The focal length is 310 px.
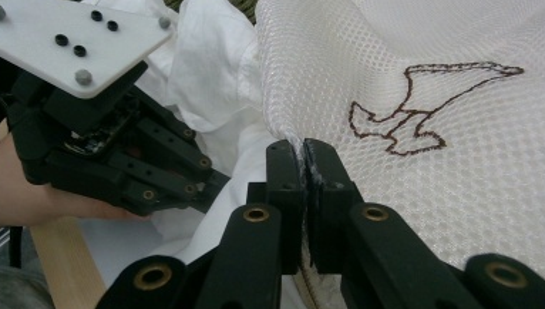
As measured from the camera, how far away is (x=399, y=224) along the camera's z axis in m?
0.068

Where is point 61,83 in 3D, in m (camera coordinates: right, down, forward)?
(-0.074, -0.025, 0.110)

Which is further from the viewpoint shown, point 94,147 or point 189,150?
point 189,150

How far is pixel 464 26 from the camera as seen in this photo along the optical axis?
243 mm

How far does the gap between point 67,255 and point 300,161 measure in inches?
11.82

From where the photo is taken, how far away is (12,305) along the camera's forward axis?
27.3 cm

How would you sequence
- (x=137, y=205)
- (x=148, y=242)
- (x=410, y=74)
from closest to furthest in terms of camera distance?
(x=137, y=205) → (x=410, y=74) → (x=148, y=242)

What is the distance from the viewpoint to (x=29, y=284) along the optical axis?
0.296 meters

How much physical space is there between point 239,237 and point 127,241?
0.250 meters

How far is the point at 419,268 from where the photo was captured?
0.178 ft

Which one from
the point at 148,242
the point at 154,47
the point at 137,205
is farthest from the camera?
the point at 148,242

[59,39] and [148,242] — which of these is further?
[148,242]

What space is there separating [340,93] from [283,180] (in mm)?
117

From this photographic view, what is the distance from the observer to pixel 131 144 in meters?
0.187

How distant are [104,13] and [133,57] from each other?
0.023m

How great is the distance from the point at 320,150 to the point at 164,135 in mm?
120

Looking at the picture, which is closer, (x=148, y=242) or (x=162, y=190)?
(x=162, y=190)

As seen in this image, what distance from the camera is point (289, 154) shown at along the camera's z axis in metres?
0.097

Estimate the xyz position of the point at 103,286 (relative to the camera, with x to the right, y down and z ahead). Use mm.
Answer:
(-146, 115, 269)

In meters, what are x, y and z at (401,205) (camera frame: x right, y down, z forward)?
(0.068, 0.027, 0.160)

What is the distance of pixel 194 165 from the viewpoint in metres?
0.187

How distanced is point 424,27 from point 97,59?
24.8 centimetres

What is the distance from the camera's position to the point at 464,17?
24.8cm
